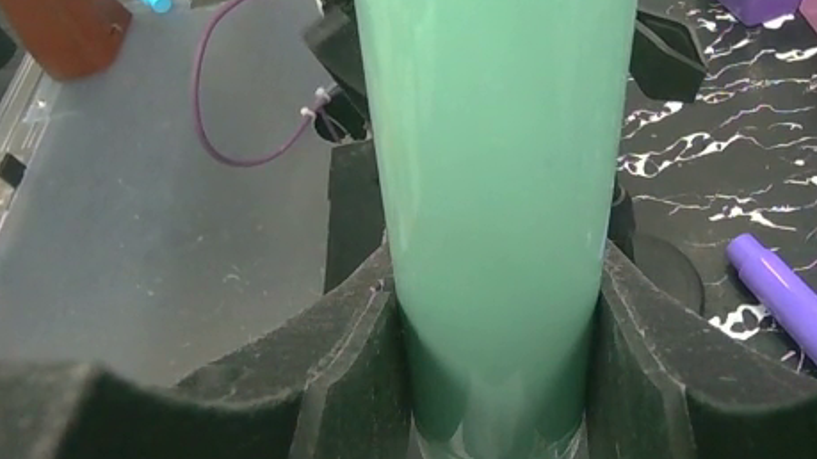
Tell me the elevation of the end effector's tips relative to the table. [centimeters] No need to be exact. The tips are 37cm up.
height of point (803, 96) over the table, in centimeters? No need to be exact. Its height is 0cm.
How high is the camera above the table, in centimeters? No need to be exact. The camera is at 50cm.
